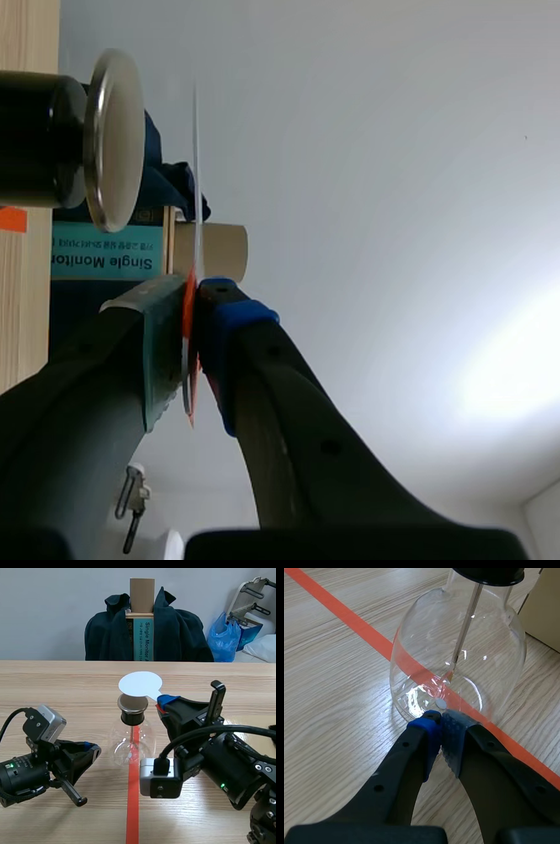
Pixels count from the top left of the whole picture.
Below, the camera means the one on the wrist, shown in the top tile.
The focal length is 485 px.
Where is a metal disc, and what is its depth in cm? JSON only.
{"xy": [115, 140], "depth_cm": 12.6}
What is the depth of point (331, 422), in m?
0.072
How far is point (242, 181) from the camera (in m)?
1.135
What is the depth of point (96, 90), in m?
0.114
